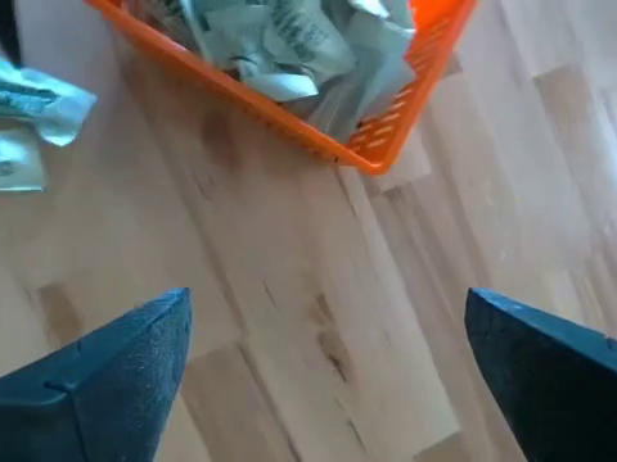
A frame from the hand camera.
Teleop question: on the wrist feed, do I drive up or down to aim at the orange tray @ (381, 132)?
up
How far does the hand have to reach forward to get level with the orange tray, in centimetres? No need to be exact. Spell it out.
eleven centimetres
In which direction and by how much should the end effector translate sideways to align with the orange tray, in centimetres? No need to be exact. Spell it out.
right: three centimetres
